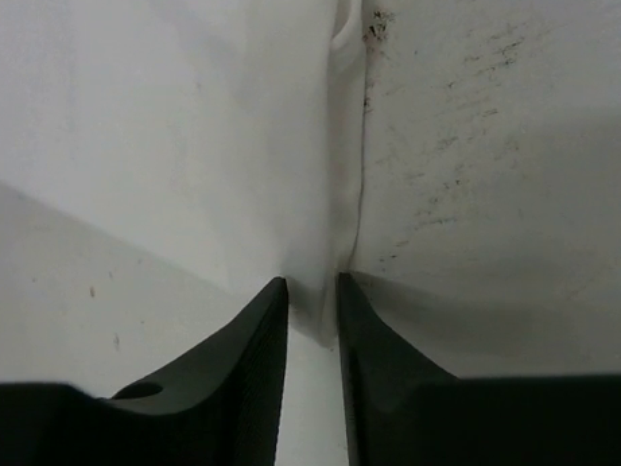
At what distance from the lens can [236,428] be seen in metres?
0.070

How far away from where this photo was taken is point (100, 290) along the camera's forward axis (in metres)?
0.255

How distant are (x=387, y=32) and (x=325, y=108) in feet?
0.079

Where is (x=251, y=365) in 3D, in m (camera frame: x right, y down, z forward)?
(-0.010, 0.022, 0.091)

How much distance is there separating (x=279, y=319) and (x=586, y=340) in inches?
2.65

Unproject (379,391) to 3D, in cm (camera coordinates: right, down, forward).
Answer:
(0.9, 2.2, 7.3)

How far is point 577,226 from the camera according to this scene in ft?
0.350

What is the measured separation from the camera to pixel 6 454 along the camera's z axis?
3.2 cm

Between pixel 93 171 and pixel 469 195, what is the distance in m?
0.169

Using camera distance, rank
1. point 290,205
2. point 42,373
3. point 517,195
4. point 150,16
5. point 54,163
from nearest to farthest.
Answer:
point 517,195 → point 290,205 → point 150,16 → point 54,163 → point 42,373

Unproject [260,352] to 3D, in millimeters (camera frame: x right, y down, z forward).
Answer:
(-9, 21, 93)

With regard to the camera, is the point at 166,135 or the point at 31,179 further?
the point at 31,179

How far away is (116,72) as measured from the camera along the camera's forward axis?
0.198m

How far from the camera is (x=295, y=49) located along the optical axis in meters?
0.137

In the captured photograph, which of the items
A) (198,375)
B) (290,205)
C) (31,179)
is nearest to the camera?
(198,375)

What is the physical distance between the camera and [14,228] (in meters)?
0.308

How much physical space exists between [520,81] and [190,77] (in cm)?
10.7

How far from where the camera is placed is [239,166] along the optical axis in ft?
0.542

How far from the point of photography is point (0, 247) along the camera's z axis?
0.331 m

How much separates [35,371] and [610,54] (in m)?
0.359

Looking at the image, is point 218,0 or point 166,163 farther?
point 166,163

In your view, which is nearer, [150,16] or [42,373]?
[150,16]

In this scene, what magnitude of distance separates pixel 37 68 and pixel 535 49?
21.9 centimetres
